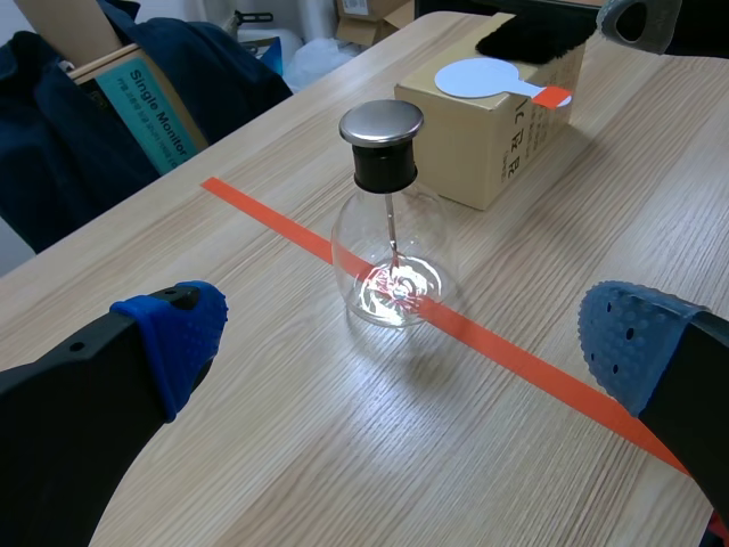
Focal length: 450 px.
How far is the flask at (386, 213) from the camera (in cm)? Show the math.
Real size ≈ 7.6 cm
Opposite edges: (334, 225), (440, 202)
Size in the image = √((440 - 334)² + (225 - 202)²) = 108 px
Depth = focal length × real size / size in the image = 450 × 7.6 / 108 = 31.7 cm
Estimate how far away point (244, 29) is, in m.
2.401
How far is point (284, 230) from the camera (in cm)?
44.0
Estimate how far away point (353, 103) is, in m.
0.589
